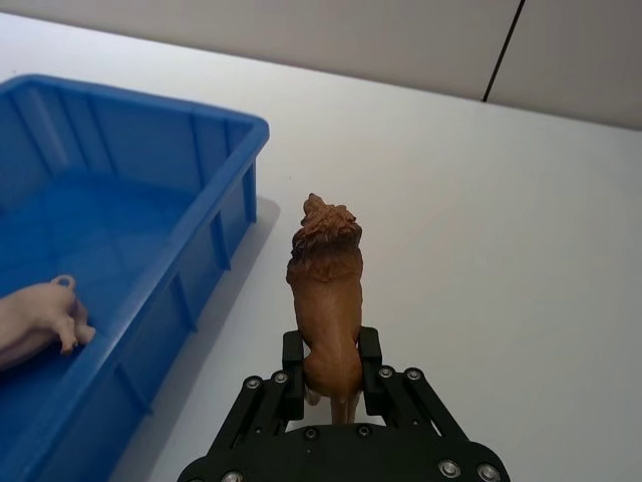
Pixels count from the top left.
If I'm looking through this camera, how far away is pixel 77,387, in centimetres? About 12.6 cm.
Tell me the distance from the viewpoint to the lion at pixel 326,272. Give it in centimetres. About 16.7 cm.
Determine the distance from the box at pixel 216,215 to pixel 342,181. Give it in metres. About 0.146 m.
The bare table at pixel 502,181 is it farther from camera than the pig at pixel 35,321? Yep.
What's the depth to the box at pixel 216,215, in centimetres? About 21.0 cm.
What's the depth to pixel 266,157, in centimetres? About 34.7 cm.
